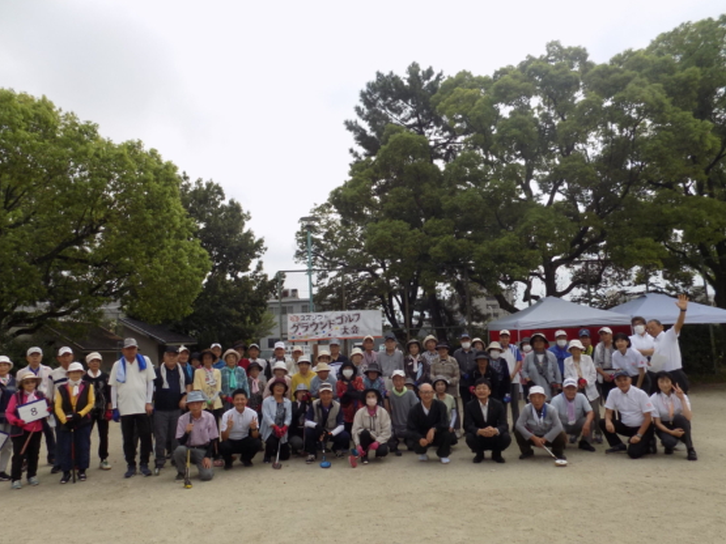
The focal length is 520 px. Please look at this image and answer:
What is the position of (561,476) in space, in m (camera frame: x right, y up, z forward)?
(2.18, -2.25, 5.74)

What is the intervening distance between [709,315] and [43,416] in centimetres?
1309

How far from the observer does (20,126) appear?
13118mm

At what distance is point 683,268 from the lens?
1594cm

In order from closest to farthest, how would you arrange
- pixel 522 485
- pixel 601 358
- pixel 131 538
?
pixel 131 538 < pixel 522 485 < pixel 601 358

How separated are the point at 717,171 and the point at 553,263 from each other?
5481 mm

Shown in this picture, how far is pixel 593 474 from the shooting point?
5.80 meters

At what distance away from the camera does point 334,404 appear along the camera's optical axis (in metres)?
7.20

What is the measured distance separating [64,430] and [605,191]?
45.8 feet

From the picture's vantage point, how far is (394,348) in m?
8.42

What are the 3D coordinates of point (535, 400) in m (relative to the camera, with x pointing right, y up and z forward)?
(2.20, -1.64, 6.67)

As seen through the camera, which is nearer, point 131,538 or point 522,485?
point 131,538

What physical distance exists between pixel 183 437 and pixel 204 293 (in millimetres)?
17148

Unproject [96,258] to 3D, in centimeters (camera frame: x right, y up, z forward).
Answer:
(-795, 41, 1537)

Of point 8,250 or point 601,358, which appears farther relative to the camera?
point 8,250

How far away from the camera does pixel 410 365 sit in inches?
330

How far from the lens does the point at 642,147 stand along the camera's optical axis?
13.8m

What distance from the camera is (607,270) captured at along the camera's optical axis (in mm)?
15040

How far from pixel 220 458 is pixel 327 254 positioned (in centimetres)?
1495

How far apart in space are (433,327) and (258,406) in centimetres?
773

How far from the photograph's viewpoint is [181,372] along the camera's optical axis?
268 inches

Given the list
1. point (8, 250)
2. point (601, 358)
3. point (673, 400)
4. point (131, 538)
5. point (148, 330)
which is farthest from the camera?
point (148, 330)

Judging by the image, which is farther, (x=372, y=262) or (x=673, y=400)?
(x=372, y=262)
